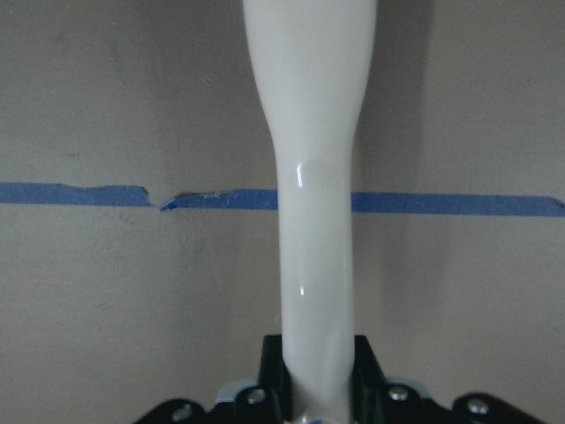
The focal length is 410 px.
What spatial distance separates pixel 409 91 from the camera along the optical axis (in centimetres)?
17.1

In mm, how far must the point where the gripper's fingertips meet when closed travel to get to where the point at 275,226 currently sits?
63

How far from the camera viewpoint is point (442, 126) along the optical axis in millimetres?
177

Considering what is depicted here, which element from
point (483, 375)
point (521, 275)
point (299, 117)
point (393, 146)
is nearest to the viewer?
point (299, 117)

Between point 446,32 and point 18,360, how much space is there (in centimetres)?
26.2

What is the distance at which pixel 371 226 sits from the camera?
0.193 meters

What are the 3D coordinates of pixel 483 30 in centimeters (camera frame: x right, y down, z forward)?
(8.0, -7.3, 16.3)

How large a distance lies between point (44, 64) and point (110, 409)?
0.184 m

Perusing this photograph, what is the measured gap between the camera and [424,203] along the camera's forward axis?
0.189m

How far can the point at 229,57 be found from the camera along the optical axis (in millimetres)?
166

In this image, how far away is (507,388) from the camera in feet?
0.752

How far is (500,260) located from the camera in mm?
200

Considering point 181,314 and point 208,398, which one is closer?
point 181,314

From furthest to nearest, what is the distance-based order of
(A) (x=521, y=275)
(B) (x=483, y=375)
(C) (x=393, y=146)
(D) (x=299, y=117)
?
(B) (x=483, y=375) → (A) (x=521, y=275) → (C) (x=393, y=146) → (D) (x=299, y=117)

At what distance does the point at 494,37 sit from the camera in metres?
0.164

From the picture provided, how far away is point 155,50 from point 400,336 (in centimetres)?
18.0

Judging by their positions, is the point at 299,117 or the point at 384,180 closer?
the point at 299,117

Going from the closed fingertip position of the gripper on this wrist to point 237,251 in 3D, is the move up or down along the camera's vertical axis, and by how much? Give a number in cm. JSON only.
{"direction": "up", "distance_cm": 4.0}

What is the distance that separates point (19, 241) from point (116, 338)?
0.222 feet

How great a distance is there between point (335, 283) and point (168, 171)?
99mm

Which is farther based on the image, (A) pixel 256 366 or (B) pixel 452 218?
(A) pixel 256 366

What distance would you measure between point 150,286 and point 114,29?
0.117 metres

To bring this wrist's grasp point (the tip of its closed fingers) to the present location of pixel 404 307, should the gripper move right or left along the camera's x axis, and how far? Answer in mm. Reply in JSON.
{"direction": "right", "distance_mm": 50}

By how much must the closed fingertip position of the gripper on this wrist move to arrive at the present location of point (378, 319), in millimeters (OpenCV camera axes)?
(37, -3, 51)

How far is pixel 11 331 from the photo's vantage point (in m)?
0.212

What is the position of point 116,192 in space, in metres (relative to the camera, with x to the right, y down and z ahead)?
(-0.076, -0.010, 0.185)

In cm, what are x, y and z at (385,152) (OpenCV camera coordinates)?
(4.5, -2.7, 18.0)
